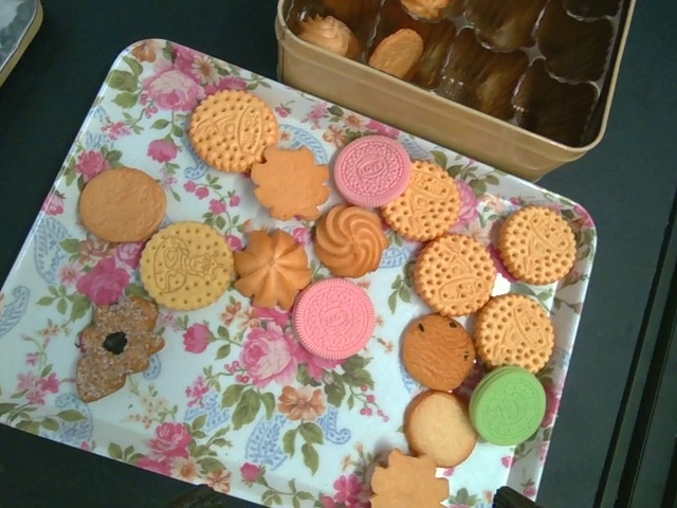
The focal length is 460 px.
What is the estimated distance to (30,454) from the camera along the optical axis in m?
0.234

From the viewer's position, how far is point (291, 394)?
0.821 ft

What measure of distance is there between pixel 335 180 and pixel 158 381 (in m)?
0.144

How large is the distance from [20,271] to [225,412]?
0.409 ft

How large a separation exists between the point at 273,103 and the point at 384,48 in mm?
71

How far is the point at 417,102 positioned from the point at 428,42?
0.047 metres

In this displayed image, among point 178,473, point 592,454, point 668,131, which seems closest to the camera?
point 178,473

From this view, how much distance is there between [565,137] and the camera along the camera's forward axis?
25.4 cm

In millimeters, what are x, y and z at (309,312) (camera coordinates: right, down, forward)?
(-16, 32, 251)

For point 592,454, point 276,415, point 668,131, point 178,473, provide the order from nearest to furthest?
1. point 178,473
2. point 276,415
3. point 592,454
4. point 668,131

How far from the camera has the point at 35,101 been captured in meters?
0.260

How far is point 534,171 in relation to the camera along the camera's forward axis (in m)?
0.267

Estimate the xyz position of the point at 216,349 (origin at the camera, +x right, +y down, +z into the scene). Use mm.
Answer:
(-65, 51, 249)

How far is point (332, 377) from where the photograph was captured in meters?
0.254

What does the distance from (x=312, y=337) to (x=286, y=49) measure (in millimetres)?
149

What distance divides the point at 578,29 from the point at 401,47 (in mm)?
106

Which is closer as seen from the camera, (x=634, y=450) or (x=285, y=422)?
(x=285, y=422)

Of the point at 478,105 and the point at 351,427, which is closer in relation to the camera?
the point at 351,427

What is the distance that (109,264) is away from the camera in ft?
0.819

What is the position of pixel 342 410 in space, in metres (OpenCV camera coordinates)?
(0.002, 0.086, 0.253)

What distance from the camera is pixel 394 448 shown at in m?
0.243

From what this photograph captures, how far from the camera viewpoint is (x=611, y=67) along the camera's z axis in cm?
24.8
